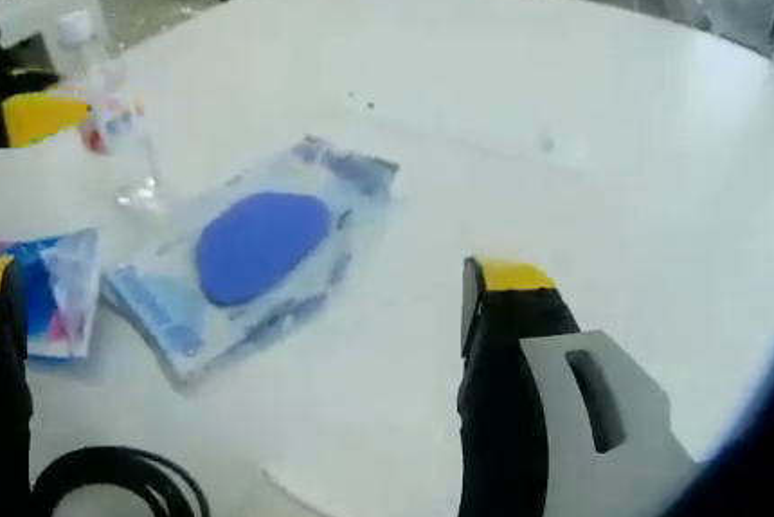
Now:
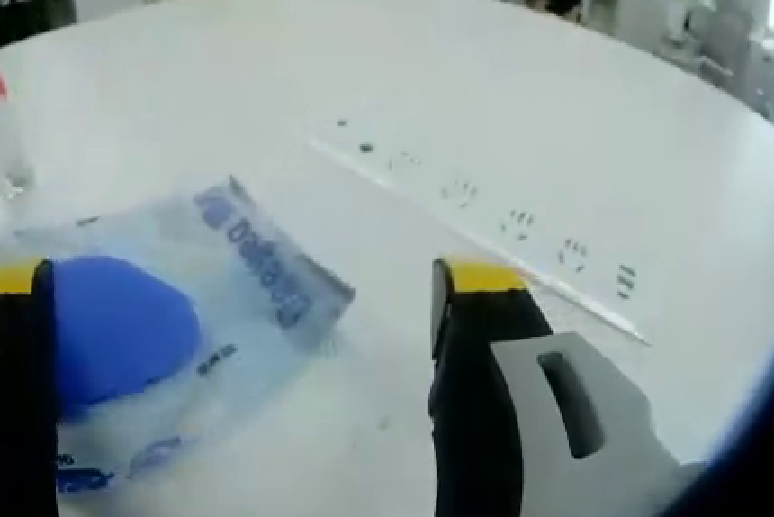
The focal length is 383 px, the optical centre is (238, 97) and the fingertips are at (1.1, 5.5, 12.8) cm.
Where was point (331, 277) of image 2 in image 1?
[384, 162]
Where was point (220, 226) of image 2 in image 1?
[314, 159]
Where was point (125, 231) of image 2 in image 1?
[258, 179]
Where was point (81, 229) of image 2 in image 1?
[231, 186]
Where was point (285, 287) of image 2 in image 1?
[362, 175]
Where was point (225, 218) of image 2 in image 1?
[316, 155]
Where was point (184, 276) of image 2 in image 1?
[306, 188]
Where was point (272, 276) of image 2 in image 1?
[352, 173]
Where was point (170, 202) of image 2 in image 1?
[275, 157]
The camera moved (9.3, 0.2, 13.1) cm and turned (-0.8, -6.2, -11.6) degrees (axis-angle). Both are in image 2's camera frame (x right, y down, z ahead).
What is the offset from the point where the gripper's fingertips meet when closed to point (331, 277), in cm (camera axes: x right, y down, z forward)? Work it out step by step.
Match in image 1: (384, 162)
Lens distortion: too large to triangulate
Depth by eye ≈ 13.1 cm
Right of the camera ≈ 3.5 cm
Down from the camera ≈ 6.9 cm
Offset = (right, down, depth) − fingertips = (3.5, 6.9, 13.1) − (1.1, 5.5, 12.8) = (2.4, 1.4, 0.3) cm
Is that point where the fingertips would close? maybe
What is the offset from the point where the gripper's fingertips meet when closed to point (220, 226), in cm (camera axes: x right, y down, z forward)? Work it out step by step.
Match in image 1: (314, 159)
Lens distortion: small
Without the rotation = (314, 159) rotated by (0.8, 6.2, 11.6) degrees = (344, 174)
Shift in x = 344 − 220 = 124 px
Pixels from centre = 344 − 238 = 106 px
Depth = (focal length × move right − pixels from centre × move ahead) ÷ shift = (383 × 9.3 − 106 × 13.1) ÷ 124 = (3561.9 − 1388.6) ÷ 124 = 2173.3 ÷ 124 = 17.5 cm
Right of the camera ≈ -0.9 cm
Down from the camera ≈ 6.1 cm
Offset = (right, down, depth) − fingertips = (-0.9, 6.1, 17.5) − (1.1, 5.5, 12.8) = (-2.0, 0.6, 4.7) cm
Is that point where the fingertips would close? no
